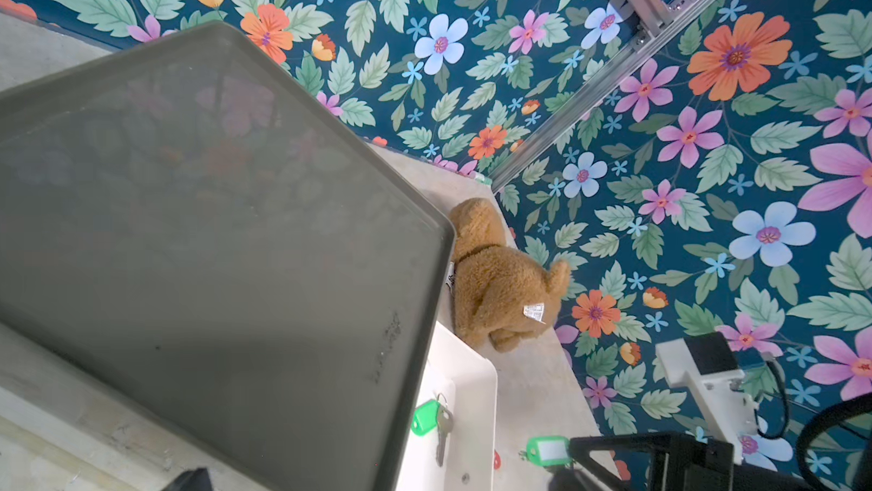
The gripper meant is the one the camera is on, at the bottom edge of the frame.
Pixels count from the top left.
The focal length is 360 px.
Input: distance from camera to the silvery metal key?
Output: Approx. 0.47 m.
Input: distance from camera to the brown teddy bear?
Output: Approx. 0.49 m.
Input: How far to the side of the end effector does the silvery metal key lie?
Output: 0.07 m to the right.
